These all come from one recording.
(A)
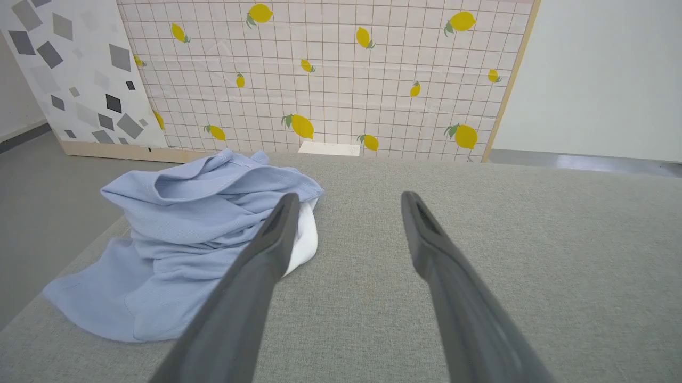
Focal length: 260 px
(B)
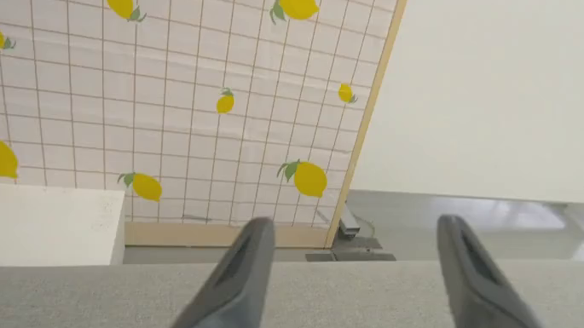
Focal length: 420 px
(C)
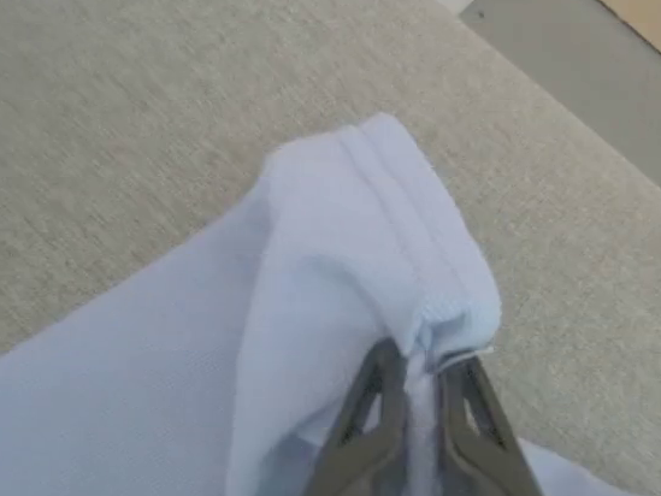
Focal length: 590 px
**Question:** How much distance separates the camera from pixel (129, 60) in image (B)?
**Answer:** It's roughly 29.9 in from the lens.

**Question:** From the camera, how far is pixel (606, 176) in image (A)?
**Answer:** Roughly 16.6 in.

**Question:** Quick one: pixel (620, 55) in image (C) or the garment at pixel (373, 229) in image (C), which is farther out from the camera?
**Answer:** Pixel (620, 55) in image (C) is further away.

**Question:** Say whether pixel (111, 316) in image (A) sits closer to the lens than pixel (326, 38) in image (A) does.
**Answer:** Yes.

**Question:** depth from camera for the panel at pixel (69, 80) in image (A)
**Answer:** Maybe 37.9 in.

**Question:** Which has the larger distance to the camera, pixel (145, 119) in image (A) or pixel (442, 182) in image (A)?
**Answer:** Pixel (145, 119) in image (A) is the farther one.

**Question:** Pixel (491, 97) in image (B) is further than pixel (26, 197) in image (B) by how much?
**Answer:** Close to 14.5 in.

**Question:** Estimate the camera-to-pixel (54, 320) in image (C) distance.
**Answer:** Depth: 5.8 in.

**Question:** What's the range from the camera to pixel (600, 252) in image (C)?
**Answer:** It's 7.1 in away.

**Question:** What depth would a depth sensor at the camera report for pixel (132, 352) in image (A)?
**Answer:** 7.7 in from the camera.

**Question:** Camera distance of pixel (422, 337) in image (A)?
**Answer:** Approximately 7.9 in.

